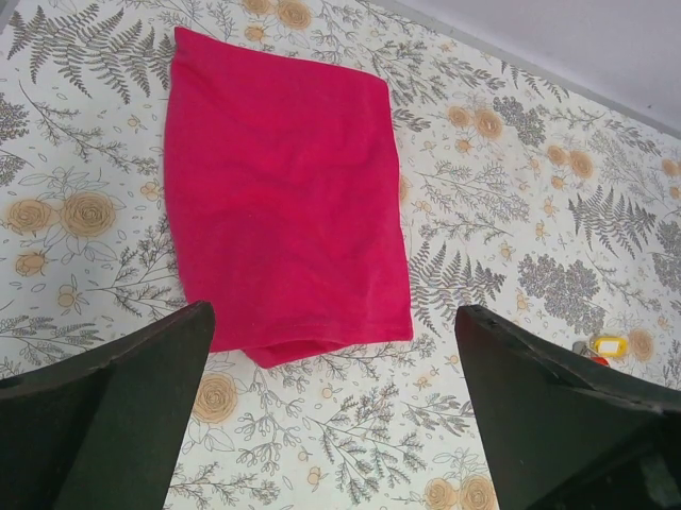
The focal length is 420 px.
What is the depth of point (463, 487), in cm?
38.2
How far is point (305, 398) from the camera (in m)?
0.356
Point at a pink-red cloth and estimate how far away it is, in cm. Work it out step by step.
Pixel: (282, 169)
Endpoints: (166, 202), (398, 182)
Size in the image = √((398 − 166)² + (202 − 182)²) = 233 px
Actual size ≈ 21.9 cm
Depth = focal length × actual size ÷ size in the image = 420 × 21.9 ÷ 233 = 39.5 cm
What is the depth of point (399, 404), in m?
0.382
